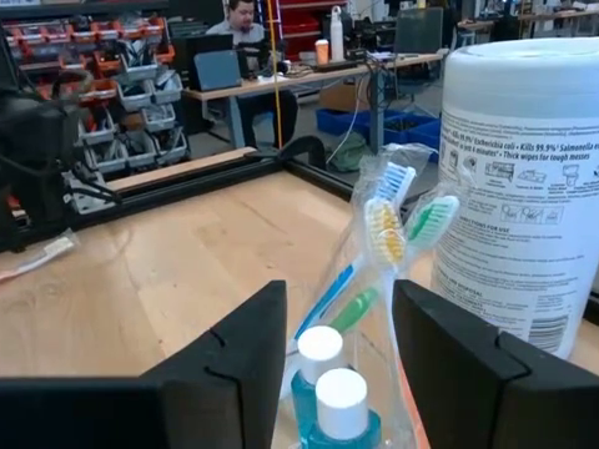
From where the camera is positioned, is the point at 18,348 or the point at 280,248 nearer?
the point at 18,348

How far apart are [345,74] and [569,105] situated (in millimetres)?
2455

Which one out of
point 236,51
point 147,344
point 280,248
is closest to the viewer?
point 147,344

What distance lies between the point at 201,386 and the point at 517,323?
0.270m

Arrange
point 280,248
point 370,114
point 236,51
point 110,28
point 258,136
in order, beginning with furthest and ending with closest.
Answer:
point 370,114, point 258,136, point 236,51, point 110,28, point 280,248

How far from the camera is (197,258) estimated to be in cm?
47.1

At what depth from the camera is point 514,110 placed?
0.207 metres

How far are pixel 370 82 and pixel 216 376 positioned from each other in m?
3.135

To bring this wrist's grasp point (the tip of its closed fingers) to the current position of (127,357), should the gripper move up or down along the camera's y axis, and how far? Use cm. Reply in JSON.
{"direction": "down", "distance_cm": 9.2}

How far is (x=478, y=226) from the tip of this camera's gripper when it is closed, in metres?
0.168

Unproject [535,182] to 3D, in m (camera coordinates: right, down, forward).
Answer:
(0.127, -0.022, 0.217)

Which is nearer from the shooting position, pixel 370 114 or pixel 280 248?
pixel 280 248

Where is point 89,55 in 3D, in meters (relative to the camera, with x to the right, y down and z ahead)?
(-0.975, -0.783, 1.867)

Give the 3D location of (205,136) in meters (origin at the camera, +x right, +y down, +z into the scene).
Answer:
(-0.855, -0.796, 3.674)

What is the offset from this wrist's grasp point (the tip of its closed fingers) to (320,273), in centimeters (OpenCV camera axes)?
(1.1, 3.2, 31.3)

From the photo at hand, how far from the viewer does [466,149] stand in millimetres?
235

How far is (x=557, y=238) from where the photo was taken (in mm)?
229

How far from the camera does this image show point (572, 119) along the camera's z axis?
0.200m

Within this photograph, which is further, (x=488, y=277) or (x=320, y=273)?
(x=320, y=273)

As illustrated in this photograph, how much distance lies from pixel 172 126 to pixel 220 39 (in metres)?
0.517

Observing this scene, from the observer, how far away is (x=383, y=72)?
275.6 centimetres

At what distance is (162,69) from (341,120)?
178.8cm

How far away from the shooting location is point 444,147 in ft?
0.847

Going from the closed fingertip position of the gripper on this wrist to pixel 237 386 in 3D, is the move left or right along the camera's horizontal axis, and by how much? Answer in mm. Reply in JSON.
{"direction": "left", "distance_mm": 19}

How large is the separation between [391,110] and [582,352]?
12.031 feet

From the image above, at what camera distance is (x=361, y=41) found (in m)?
3.378

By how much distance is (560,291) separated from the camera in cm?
24.8
